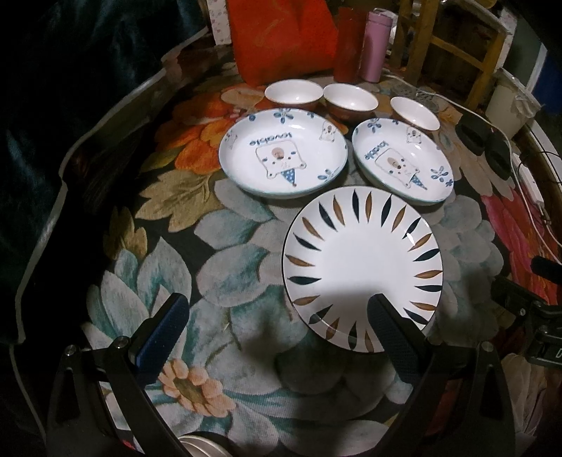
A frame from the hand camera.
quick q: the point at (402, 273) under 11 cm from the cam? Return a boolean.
false
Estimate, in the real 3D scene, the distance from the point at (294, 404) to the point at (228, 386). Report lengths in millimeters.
Roughly 72 mm in a straight line.
